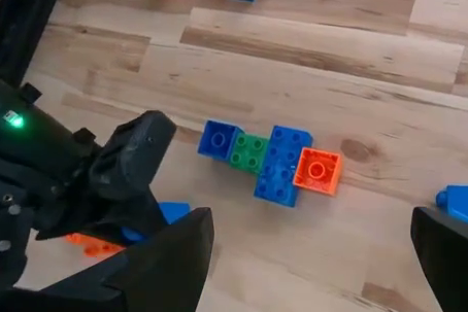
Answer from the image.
<question>If the screen darkens row by row starting at the top, which of the small blue cube located at (458, 199) or the blue brick located at (220, 135) goes dark first?</question>
<answer>the blue brick</answer>
<question>If this photo were printed on thin paper and viewed through the back against a light, would the small green block located at (249, 148) appear to the right or left of the orange block located at (321, 163)?</question>
<answer>right</answer>
<question>To blur out the small blue cube located at (458, 199) for privacy, which half of the image should I blur, right or left?</question>
<answer>right</answer>
<question>If this photo were flipped left to right, would the small green block located at (249, 148) appear to the right or left of the orange block located at (321, 163)?</question>
<answer>right</answer>
<question>If a caption for this image read 'the blue brick located at (220, 135) is on the left, the small blue cube located at (458, 199) is on the right', would the caption contain an error?</question>
<answer>no</answer>
